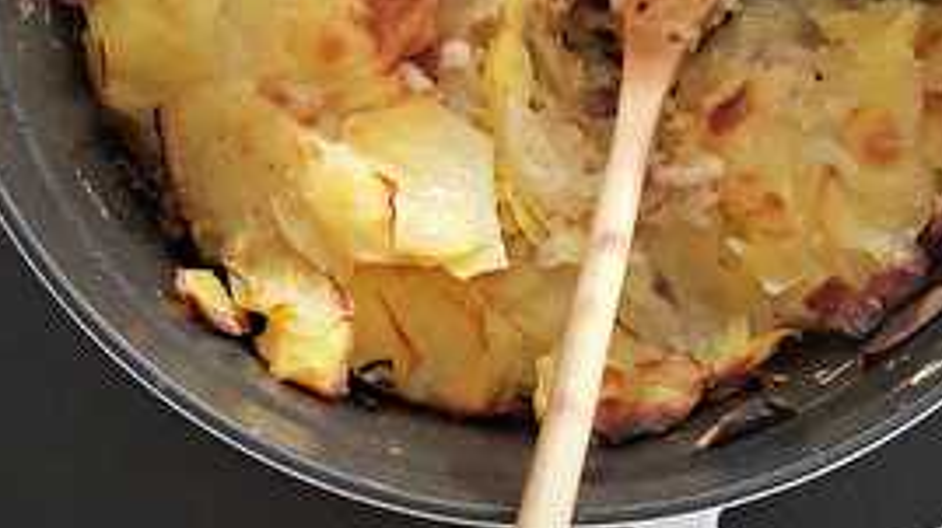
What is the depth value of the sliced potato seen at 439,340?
roughly 65.4 cm

